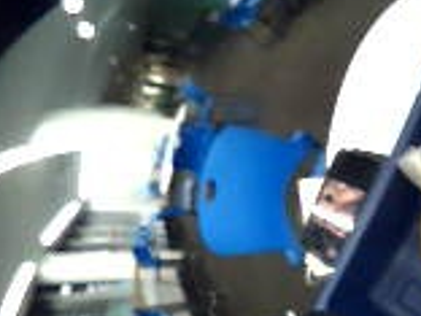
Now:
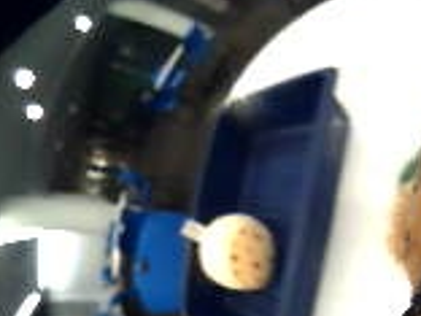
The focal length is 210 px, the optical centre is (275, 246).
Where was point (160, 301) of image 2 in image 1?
[229, 243]
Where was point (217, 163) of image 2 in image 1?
out of view
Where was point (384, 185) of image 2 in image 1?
out of view
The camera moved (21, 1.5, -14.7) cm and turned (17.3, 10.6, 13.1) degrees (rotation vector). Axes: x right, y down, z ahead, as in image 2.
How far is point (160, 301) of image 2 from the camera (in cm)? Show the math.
Same point in image 1: (229, 243)
Lens distortion: too large to triangulate
Depth ≈ 74.3 cm
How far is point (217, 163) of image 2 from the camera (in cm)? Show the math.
Same point in image 1: out of view, so can't triangulate
Depth ≈ 36.1 cm
